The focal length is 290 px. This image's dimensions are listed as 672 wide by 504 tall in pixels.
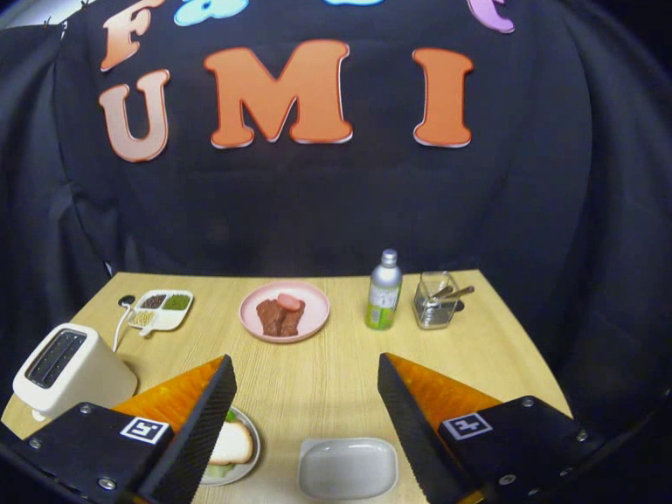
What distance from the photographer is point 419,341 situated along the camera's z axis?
1.822 feet

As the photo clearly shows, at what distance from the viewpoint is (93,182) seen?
0.76 meters

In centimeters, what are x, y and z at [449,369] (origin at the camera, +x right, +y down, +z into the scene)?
(22.3, 25.8, 47.6)

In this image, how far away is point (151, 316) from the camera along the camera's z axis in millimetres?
572

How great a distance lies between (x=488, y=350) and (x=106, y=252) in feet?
4.39

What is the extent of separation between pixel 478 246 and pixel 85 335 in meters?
0.99

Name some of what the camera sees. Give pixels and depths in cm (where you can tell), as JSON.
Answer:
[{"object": "table", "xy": [334, 364], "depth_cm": 50.9}, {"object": "tray", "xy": [348, 467]}, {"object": "plate", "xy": [256, 450], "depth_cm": 30.6}, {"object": "bottle", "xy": [383, 291], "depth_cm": 53.6}, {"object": "glass holder", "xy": [436, 300]}, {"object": "toaster", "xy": [70, 365]}]

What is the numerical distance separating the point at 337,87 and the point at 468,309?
27.28 inches

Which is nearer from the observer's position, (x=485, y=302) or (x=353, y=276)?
(x=485, y=302)

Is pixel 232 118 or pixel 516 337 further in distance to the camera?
pixel 232 118

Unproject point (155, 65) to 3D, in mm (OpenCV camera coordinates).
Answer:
(-514, -638, 535)

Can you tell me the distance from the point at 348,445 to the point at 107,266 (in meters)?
1.18

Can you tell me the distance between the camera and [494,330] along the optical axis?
56.1cm

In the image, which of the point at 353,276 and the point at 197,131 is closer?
the point at 197,131

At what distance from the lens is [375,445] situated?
1.102ft

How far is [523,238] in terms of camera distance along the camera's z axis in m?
0.75

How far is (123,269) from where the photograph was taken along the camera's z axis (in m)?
0.99

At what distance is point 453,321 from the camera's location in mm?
609
